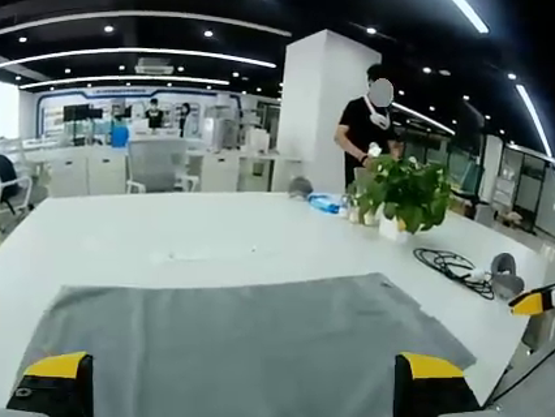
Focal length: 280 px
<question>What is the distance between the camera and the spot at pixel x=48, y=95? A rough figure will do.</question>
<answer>Close to 445 cm.</answer>
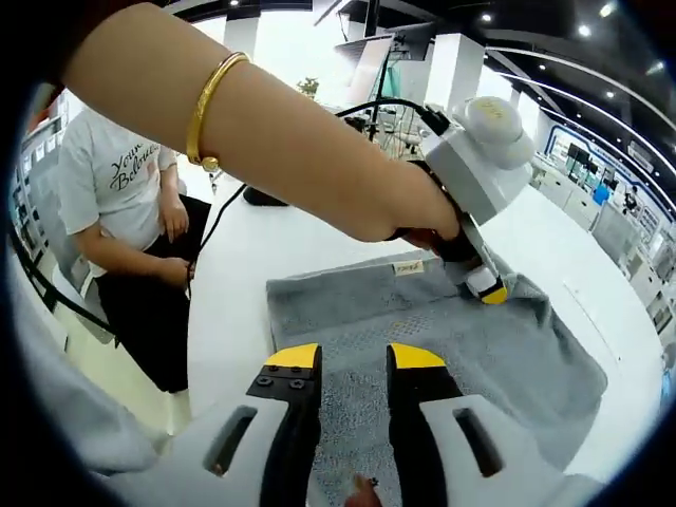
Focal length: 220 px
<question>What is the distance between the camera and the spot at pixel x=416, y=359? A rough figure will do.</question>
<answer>Close to 9 cm.</answer>
